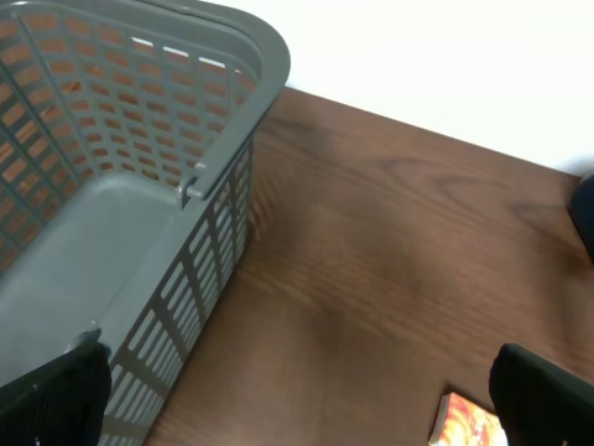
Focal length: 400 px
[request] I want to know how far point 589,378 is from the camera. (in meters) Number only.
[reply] 0.449
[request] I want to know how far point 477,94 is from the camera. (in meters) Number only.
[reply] 0.575
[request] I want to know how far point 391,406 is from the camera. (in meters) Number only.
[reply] 0.427
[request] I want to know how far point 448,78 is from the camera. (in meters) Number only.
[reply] 0.574
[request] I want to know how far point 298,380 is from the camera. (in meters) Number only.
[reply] 0.439
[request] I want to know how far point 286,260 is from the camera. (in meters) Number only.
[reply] 0.516
